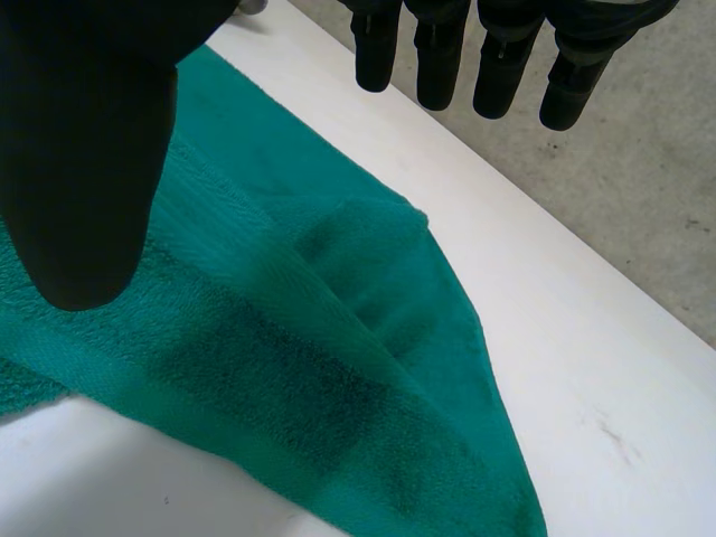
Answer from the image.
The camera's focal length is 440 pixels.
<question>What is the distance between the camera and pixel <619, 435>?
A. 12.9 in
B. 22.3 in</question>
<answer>A.</answer>
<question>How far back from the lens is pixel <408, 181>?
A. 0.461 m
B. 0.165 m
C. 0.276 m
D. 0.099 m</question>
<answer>A.</answer>
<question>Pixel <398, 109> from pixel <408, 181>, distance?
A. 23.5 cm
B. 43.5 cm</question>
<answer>A.</answer>
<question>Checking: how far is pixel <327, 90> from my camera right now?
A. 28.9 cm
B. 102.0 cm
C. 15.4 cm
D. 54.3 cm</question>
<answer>D.</answer>
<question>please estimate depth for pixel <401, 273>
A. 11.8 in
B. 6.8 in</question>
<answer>A.</answer>
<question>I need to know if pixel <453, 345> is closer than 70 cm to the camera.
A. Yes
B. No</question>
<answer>A.</answer>
